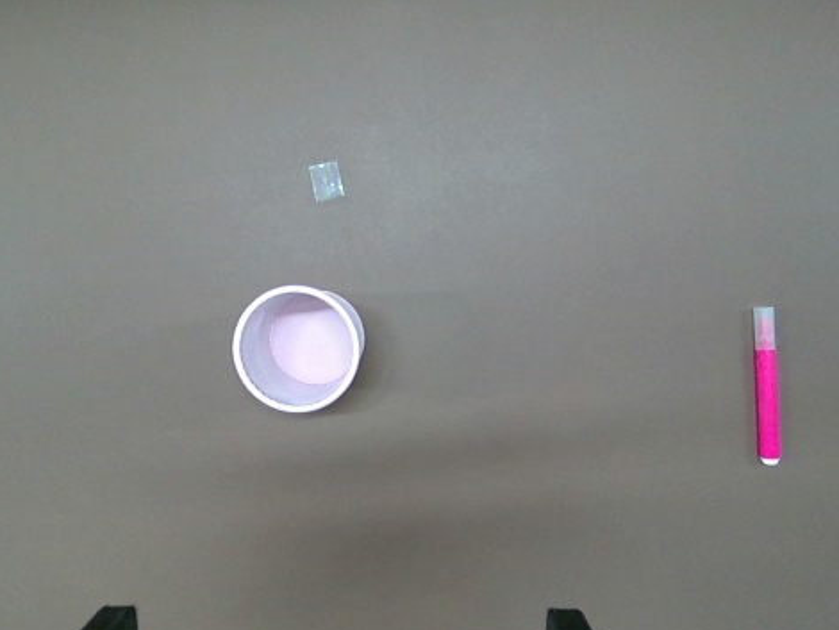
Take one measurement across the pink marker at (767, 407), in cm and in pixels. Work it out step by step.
Actual span ~ 13.0 cm
Endpoints: (764, 307), (770, 464)
Span in the image = sqrt((770 - 764)**2 + (464 - 307)**2) = 157 px
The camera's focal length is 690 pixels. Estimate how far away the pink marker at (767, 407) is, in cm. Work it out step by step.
Depth = focal length * actual span / span in the image = 690 * 13.0 / 157 = 57.1 cm
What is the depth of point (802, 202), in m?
0.554
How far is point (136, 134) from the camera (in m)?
0.572
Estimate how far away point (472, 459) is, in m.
0.588
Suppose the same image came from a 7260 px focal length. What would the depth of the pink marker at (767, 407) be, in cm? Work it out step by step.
Depth = focal length * actual span / span in the image = 7260 * 13.0 / 157 = 601.1 cm
